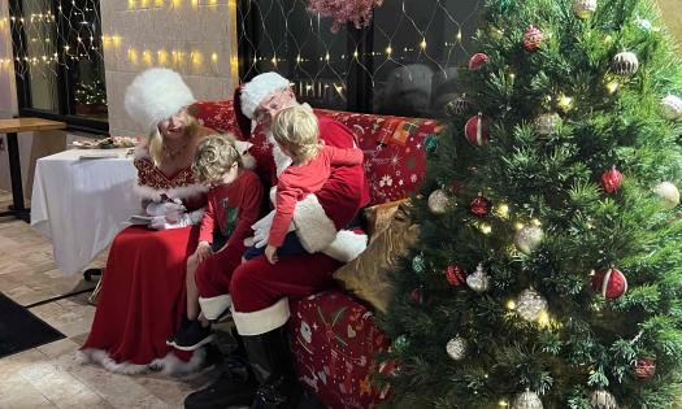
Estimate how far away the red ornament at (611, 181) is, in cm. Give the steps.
Edge pixels: (612, 166), (612, 193)
Actual span ≈ 5.0 cm
Span in the image = 193 - 166 = 27 px
Focal length ≈ 640 px
Depth = focal length · actual span / span in the image = 640 · 5.0 / 27 = 118.5 cm
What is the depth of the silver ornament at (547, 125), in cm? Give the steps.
Edge pixels: (534, 123), (561, 123)
Actual span ≈ 5.4 cm
Span in the image = 561 - 534 = 27 px
Depth = focal length · actual span / span in the image = 640 · 5.4 / 27 = 128.0 cm
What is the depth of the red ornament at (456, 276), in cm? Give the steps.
Edge pixels: (455, 264), (455, 286)
Actual span ≈ 4.7 cm
Span in the image = 286 - 264 = 22 px
Depth = focal length · actual span / span in the image = 640 · 4.7 / 22 = 136.7 cm
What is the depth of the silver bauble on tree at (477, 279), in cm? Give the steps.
Edge pixels: (486, 271), (469, 288)
Actual span ≈ 4.8 cm
Span in the image = √((486 - 469)² + (288 - 271)²) = 24 px
Depth = focal length · actual span / span in the image = 640 · 4.8 / 24 = 128.0 cm
